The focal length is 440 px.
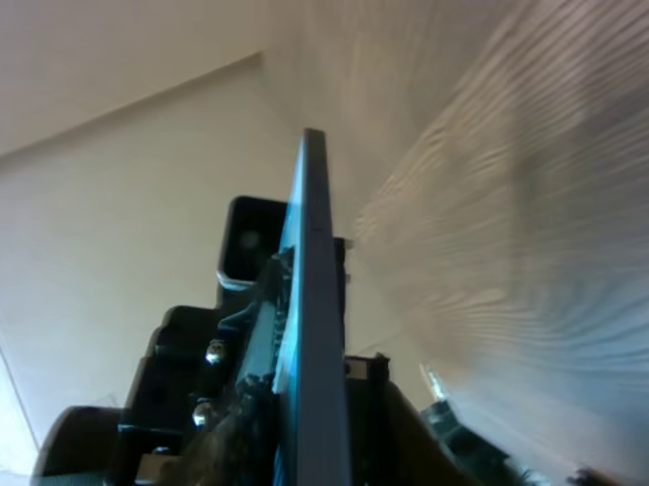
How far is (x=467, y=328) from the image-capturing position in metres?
0.542

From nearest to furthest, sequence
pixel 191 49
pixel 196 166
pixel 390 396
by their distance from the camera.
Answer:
pixel 390 396
pixel 191 49
pixel 196 166

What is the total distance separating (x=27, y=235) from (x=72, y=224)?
8.2 centimetres

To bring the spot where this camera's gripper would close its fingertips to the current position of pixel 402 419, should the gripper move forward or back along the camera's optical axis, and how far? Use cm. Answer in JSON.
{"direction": "back", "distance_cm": 2.1}

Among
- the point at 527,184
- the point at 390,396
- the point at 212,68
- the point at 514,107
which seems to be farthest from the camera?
the point at 212,68

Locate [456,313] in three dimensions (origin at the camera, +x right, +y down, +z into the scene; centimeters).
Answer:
(16.7, 9.0, 55.3)

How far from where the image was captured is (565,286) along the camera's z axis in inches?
12.40

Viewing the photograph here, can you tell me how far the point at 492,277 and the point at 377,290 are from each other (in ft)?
1.490

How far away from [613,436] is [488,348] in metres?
0.166

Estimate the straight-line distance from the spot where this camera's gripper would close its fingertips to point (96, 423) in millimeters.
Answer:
174

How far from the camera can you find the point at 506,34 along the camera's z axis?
0.250m

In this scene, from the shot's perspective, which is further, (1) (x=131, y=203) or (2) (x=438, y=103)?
(1) (x=131, y=203)

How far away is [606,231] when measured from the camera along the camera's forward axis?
0.253m

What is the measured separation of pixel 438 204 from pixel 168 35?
0.515m

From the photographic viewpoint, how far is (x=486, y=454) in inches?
28.27

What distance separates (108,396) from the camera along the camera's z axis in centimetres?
78.9

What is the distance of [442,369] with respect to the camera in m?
0.748

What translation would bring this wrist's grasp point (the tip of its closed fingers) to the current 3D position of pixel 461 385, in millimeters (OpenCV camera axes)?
(215, 190, 591)

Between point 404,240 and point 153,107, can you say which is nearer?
point 404,240

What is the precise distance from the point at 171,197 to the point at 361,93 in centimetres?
51.2

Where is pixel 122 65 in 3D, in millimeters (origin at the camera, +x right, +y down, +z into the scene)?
(-319, -281, 692)

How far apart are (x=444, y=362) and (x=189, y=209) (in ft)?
1.792

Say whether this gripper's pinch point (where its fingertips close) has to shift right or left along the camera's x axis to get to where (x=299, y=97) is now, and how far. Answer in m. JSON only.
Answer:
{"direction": "left", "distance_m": 0.043}

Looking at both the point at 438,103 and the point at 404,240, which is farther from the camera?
the point at 404,240

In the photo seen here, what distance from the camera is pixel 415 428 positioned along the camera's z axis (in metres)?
0.070

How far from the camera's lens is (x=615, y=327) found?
287 millimetres

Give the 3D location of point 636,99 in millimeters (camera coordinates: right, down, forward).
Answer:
(143, -66, 197)
